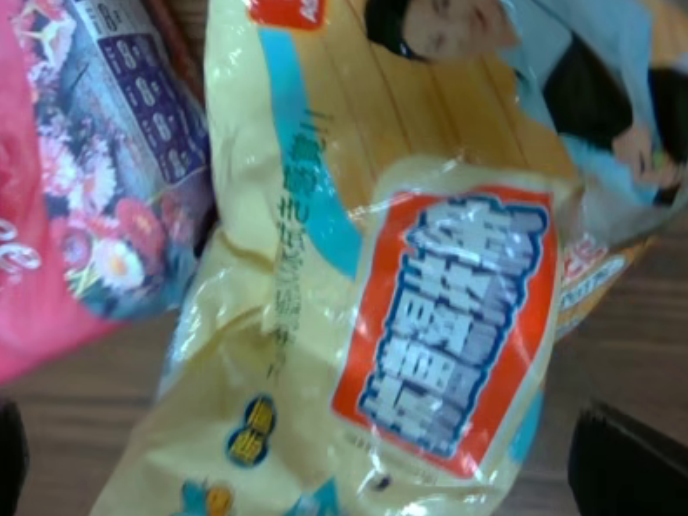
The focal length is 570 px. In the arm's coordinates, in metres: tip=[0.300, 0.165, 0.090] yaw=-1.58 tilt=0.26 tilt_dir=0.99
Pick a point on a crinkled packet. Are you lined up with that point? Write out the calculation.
Crinkled packet: at (441, 60)
Spot straight below the gripper: (335, 315)
Gap right in the picture ≈ 0.020 m
Gap up in the picture ≈ 0.060 m
Picture right, in the arm's axes = (cos(yaw), sin(yaw)) = (cos(-1.58), sin(-1.58)) = (-0.009, -1.000)
Picture up, in the arm's axes = (-sin(yaw), cos(yaw)) = (1.000, -0.009)
Move = gap right * picture right + gap up * picture up = 0.020 * (-0.009, -1.000) + 0.060 * (1.000, -0.009) = (0.060, -0.021) m
Goal = tip + move = (0.300, 0.165) + (0.060, -0.021) = (0.360, 0.144) m
Distance to move = sqrt(0.060^2 + (-0.021)^2) = 0.064 m
Lined up (within 0.02 m)? 0.064 >= 0.02, so no
